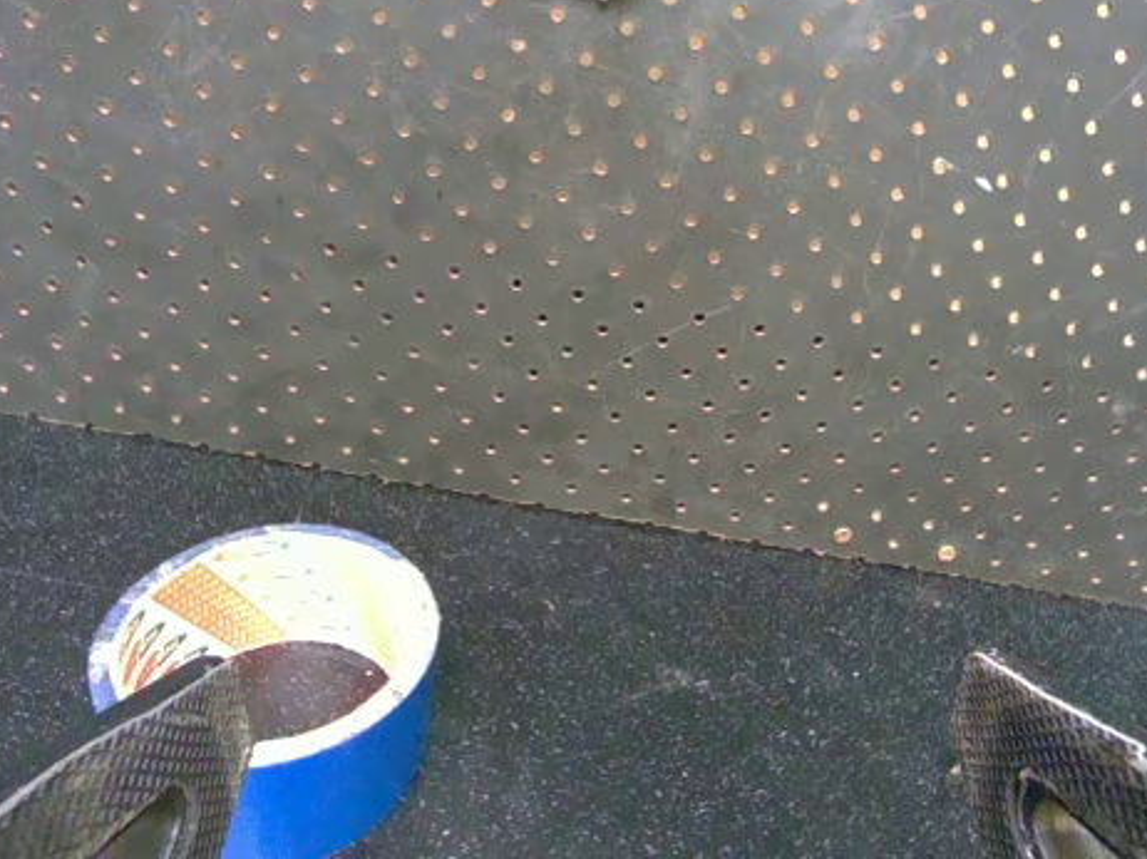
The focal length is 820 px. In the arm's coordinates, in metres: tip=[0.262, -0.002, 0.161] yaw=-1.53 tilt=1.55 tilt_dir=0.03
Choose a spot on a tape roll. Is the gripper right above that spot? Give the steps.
Tape roll: pixel (274, 649)
Spot straight below the gripper: below the picture
Offset right in the picture ≈ -0.085 m
Offset up in the picture ≈ 0.119 m
Picture right, in the arm's axes = (cos(yaw), sin(yaw)) = (cos(-1.53), sin(-1.53)) = (0.041, -0.999)
Picture up, in the arm's axes = (-sin(yaw), cos(yaw)) = (0.999, 0.041)
Move = offset right × picture right + offset up × picture up = -0.085 × (0.041, -0.999) + 0.119 × (0.999, 0.041) = (0.115, 0.090) m
New position = tip + move = (0.262, -0.002) + (0.115, 0.090) = (0.377, 0.088) m
Length of the move = √(0.115² + 0.090²) = 0.146 m
Lined up (within 0.02 m)? 0.146 ≥ 0.02, so no
